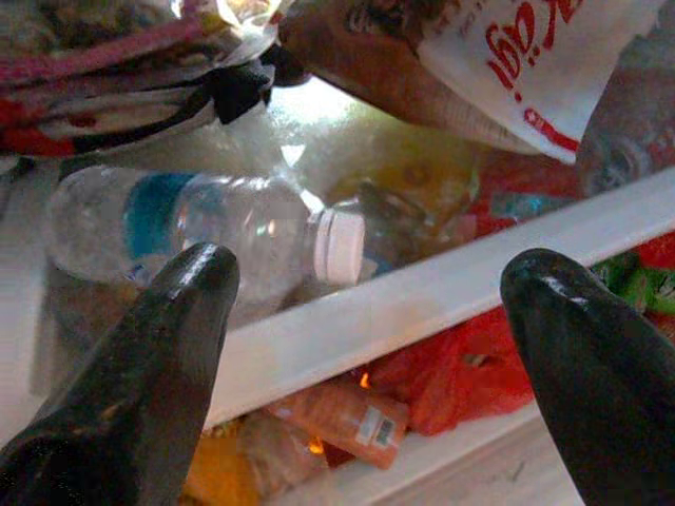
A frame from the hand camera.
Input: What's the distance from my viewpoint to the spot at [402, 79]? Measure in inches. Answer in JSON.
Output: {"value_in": 10.9}
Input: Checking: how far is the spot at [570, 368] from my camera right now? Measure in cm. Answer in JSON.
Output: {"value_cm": 7.5}
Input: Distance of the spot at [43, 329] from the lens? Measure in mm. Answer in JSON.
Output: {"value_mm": 175}
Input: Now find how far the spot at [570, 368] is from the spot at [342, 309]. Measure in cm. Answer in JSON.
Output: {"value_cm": 11.0}
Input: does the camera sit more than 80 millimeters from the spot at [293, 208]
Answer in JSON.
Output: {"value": true}
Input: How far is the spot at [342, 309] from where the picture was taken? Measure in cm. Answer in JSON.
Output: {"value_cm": 17.7}
